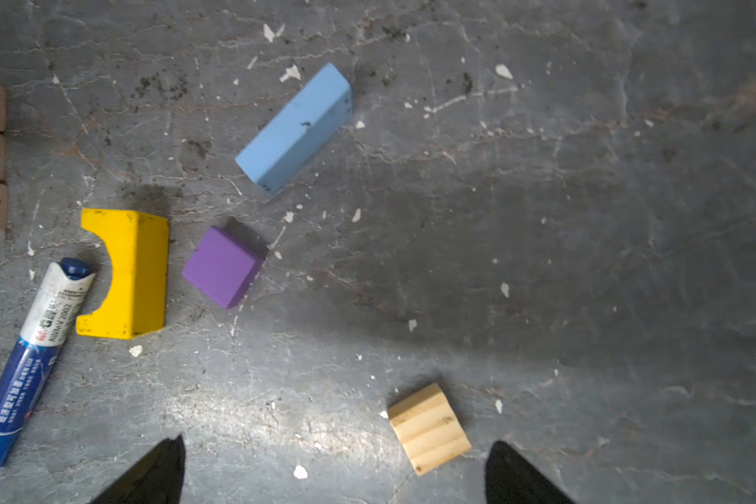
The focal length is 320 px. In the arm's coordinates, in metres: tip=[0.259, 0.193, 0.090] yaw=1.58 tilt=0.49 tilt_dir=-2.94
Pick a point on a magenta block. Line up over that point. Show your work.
Magenta block: at (221, 268)
Spot straight below the gripper: (348, 372)
Gap right in the picture ≈ -0.063 m
Gap up in the picture ≈ 0.053 m
Picture right, in the arm's axes = (cos(yaw), sin(yaw)) = (cos(1.58), sin(1.58)) = (-0.009, 1.000)
Picture up, in the arm's axes = (-sin(yaw), cos(yaw)) = (-1.000, -0.009)
Move = gap right × picture right + gap up × picture up = -0.063 × (-0.009, 1.000) + 0.053 × (-1.000, -0.009) = (-0.052, -0.063) m
Goal = tip + move = (0.259, 0.193) + (-0.052, -0.063) = (0.207, 0.130) m
Length of the move = √((-0.052)² + (-0.063)²) = 0.082 m
Lined up to begin with (within 0.02 m)? 0.082 ≥ 0.02, so no
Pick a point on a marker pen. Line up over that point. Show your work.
Marker pen: at (67, 280)
Spot straight below the gripper: (348, 372)
Gap right in the picture ≈ -0.145 m
Gap up in the picture ≈ 0.047 m
Picture right, in the arm's axes = (cos(yaw), sin(yaw)) = (cos(1.58), sin(1.58)) = (-0.009, 1.000)
Picture up, in the arm's axes = (-sin(yaw), cos(yaw)) = (-1.000, -0.009)
Move = gap right × picture right + gap up × picture up = -0.145 × (-0.009, 1.000) + 0.047 × (-1.000, -0.009) = (-0.046, -0.145) m
Goal = tip + move = (0.259, 0.193) + (-0.046, -0.145) = (0.213, 0.048) m
Length of the move = √((-0.046)² + (-0.145)²) = 0.152 m
Lined up to begin with (within 0.02 m)? 0.152 ≥ 0.02, so no
